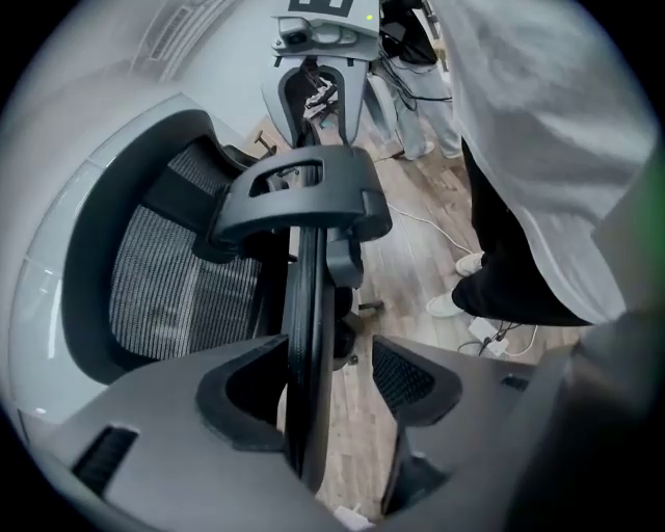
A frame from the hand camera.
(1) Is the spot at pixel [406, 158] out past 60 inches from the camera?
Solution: No
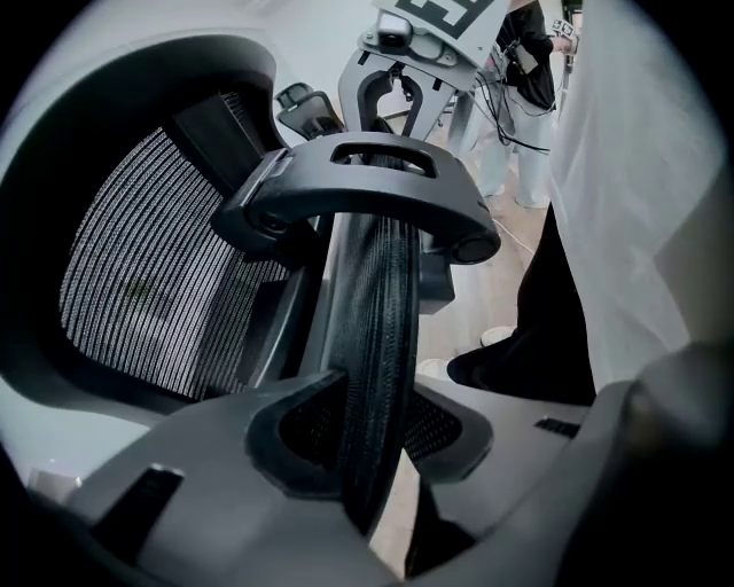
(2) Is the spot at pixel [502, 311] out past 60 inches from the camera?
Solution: No
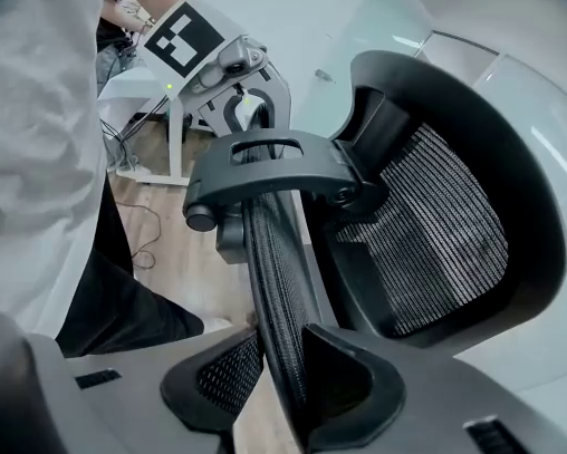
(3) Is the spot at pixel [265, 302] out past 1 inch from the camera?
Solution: Yes
